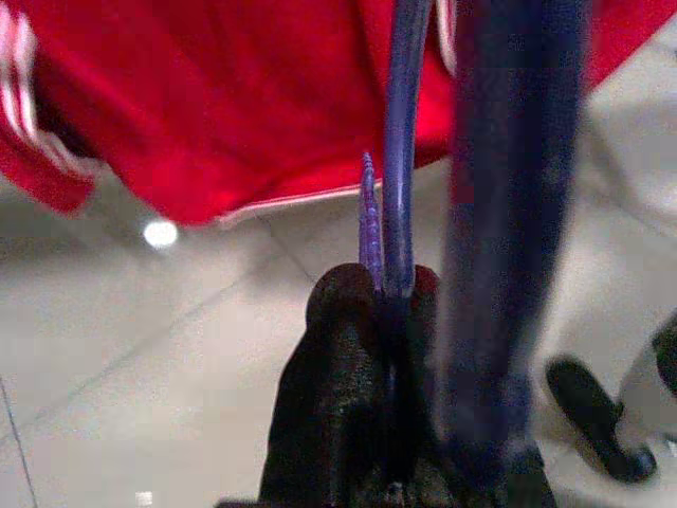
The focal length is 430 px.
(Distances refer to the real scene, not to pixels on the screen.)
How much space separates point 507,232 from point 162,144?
20.8 cm

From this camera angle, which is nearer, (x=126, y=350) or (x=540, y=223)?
(x=540, y=223)

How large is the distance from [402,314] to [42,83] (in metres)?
0.195

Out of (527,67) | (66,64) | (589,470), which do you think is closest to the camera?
(527,67)

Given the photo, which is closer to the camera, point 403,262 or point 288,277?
point 403,262

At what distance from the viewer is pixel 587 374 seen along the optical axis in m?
0.628

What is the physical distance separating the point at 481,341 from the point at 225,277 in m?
0.783

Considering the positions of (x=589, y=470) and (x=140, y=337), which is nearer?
(x=589, y=470)

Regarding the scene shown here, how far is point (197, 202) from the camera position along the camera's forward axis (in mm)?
264

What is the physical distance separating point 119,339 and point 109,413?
13.0cm

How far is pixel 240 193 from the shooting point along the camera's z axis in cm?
26.8

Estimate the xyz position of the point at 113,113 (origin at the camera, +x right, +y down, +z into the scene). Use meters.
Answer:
(-0.107, -0.068, 0.206)

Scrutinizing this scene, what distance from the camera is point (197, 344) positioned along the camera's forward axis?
76.5 centimetres

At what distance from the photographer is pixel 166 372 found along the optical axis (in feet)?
2.454

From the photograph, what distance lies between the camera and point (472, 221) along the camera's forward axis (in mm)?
74

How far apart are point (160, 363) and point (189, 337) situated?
6.6cm

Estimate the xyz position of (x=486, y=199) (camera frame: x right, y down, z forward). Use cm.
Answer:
(2.5, -0.9, 7.2)

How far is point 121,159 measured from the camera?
0.754 feet

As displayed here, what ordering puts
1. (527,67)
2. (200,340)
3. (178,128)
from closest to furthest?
1. (527,67)
2. (178,128)
3. (200,340)

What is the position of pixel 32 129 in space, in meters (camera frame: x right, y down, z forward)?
(-0.132, -0.055, 0.186)

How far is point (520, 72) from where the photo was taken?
0.066m

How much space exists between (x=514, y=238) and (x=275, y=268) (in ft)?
2.472

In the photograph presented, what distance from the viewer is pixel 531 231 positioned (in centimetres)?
7.3
